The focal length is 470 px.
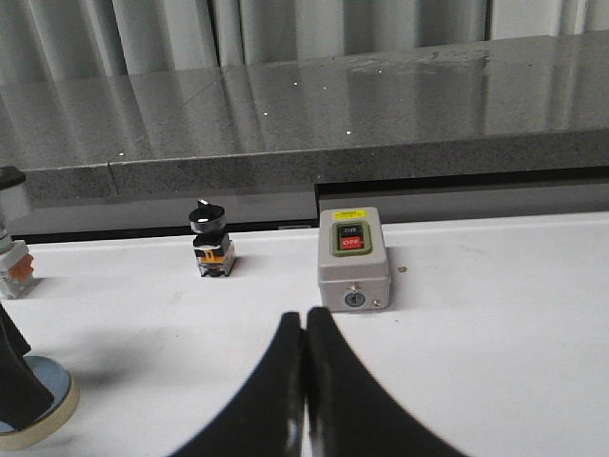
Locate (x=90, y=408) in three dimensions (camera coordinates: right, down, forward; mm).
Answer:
(-150, 136, 336)

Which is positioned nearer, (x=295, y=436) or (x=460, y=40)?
(x=295, y=436)

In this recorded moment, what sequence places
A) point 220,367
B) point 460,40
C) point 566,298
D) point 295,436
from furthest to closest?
point 460,40
point 566,298
point 220,367
point 295,436

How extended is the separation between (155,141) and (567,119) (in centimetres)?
46.0

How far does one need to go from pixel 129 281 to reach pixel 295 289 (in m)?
0.174

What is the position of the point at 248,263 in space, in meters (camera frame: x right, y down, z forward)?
(-0.055, 0.047, 0.485)

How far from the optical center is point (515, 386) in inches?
12.36

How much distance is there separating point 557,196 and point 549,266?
109 millimetres

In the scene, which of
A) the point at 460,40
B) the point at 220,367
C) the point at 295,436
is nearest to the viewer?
the point at 295,436

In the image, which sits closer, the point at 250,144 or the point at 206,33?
the point at 250,144

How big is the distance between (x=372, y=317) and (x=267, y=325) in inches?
3.47

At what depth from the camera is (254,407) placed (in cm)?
7.3

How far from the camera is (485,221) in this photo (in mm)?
508

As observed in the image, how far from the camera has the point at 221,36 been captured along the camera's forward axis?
1.051 metres

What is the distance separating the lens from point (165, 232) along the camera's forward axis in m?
0.565

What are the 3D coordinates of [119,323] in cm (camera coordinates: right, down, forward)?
(-16.2, 9.4, 42.0)

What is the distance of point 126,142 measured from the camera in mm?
582

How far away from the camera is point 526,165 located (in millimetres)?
472

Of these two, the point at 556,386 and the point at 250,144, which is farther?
the point at 250,144

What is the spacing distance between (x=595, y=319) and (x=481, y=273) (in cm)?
9.3

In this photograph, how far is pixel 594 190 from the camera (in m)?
0.493

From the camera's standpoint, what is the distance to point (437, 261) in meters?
0.451

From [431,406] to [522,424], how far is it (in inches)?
2.12
